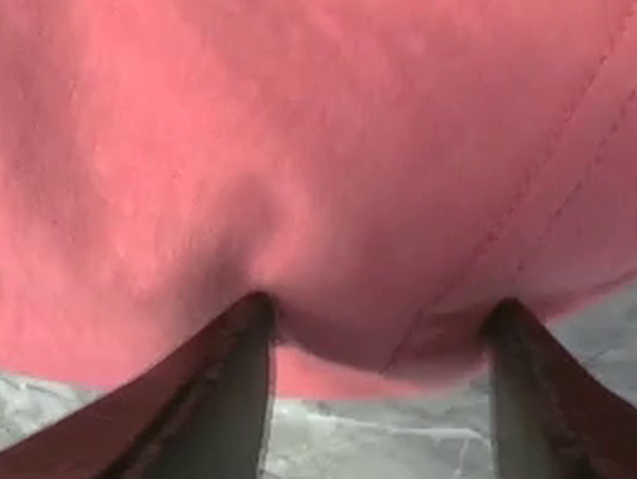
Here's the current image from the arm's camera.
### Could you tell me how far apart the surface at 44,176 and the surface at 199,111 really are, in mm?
Approximately 30 millimeters.

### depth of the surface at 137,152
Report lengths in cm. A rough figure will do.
Approximately 14 centimeters.

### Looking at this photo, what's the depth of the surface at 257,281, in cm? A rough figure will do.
Approximately 15 centimeters.

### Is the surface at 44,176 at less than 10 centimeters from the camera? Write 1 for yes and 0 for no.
0

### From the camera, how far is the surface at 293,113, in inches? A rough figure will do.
Approximately 5 inches.

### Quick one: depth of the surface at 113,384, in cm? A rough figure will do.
Approximately 18 centimeters.

